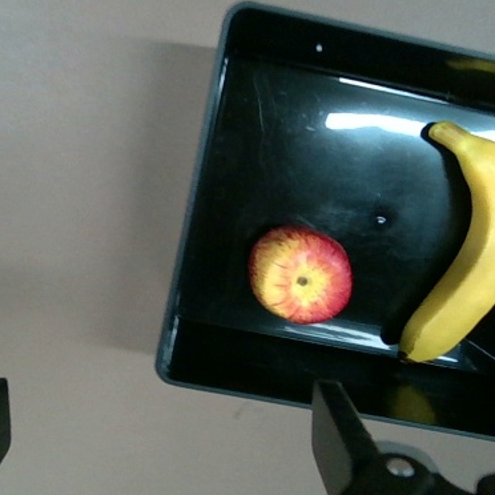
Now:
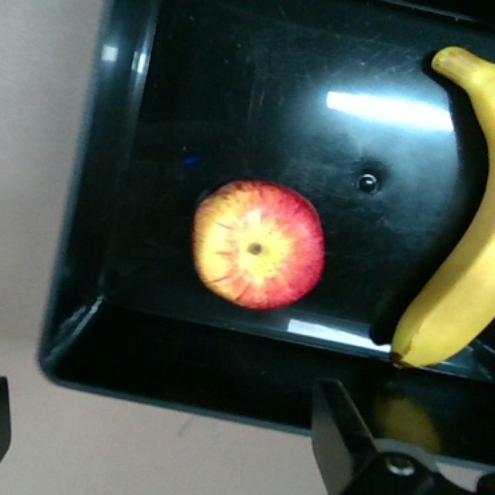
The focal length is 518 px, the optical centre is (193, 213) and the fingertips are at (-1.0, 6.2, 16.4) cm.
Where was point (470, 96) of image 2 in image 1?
[457, 157]
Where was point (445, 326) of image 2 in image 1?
[439, 332]
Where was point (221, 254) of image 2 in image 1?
[278, 286]
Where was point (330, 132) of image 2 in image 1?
[351, 185]
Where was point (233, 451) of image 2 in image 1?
[277, 428]
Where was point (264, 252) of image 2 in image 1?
[309, 283]
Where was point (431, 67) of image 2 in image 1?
[428, 135]
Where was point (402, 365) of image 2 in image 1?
[407, 361]
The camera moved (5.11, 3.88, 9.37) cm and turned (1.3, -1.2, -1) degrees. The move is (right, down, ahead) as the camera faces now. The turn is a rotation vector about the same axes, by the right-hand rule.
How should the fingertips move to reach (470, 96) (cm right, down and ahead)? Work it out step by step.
Match in image 1: (457, 157)
Lens distortion: small
With the camera's turn undone = (457, 157) rotated by (-1.3, 1.2, 1) degrees = (471, 173)
Shift in y = 173 - 96 = 77 px
Pixels from centre = 173 - 213 = -40 px
Depth = (focal length × move down - pixels from centre × move ahead) / shift = (518 × 3.88 - (-40) × 9.37) / 77 = (2009.84 - (-374.8)) / 77 = 2384.64 / 77 = 31.0 cm
Right of the camera ≈ 16.8 cm
Down from the camera ≈ -7.1 cm
Offset = (right, down, depth) - fingertips = (16.8, -7.1, 31.0) - (-1.0, 6.2, 16.4) = (17.8, -13.3, 14.6) cm
Between the fingers? no
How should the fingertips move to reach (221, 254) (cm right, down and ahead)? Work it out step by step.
Match in image 1: (278, 286)
Lens distortion: small
With the camera's turn undone = (278, 286) rotated by (-1.3, 1.2, 1) degrees = (288, 300)
Shift in x = 288 - 221 = 67 px
Pixels from centre = 288 - 193 = 95 px
Depth = (focal length × move right - pixels from centre × move ahead) / shift = (518 × 5.11 - 95 × 9.37) / 67 = (2646.98 - 890.15) / 67 = 1756.83 / 67 = 26.2 cm
Right of the camera = (x - centre x) × depth / focal length = (221 - 193) × 26.2 / 518 = 1.4 cm
Down from the camera = (y - centre y) × depth / focal length = (254 - 213) × 26.2 / 518 = 2.1 cm
Offset = (right, down, depth) - fingertips = (1.4, 2.1, 26.2) - (-1.0, 6.2, 16.4) = (2.4, -4.1, 9.8) cm
Between the fingers? no
